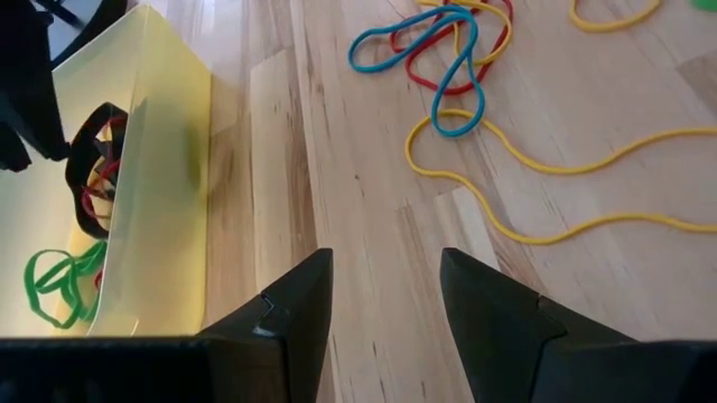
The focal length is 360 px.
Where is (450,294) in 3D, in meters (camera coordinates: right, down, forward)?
(0.024, 0.024, 0.096)

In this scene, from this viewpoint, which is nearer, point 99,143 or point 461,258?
point 461,258

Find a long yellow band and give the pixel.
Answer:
(538, 168)

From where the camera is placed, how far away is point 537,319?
0.064 m

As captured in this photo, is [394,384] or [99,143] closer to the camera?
[394,384]

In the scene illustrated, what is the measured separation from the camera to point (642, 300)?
124 mm

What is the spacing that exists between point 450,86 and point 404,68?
0.034 metres

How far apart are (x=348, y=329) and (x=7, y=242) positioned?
0.299m

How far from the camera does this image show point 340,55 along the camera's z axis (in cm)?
24.7

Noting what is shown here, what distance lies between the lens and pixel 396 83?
0.702 ft

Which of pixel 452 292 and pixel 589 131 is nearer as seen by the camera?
pixel 452 292

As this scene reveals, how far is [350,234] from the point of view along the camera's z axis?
18.9cm

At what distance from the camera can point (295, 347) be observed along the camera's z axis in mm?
64

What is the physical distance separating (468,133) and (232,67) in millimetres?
219

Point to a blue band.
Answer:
(452, 74)

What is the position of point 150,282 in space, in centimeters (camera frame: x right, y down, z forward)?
(-10.9, 4.0, 18.6)

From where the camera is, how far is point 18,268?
280 mm

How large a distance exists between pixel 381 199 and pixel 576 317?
0.128 meters

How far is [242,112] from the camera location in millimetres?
274
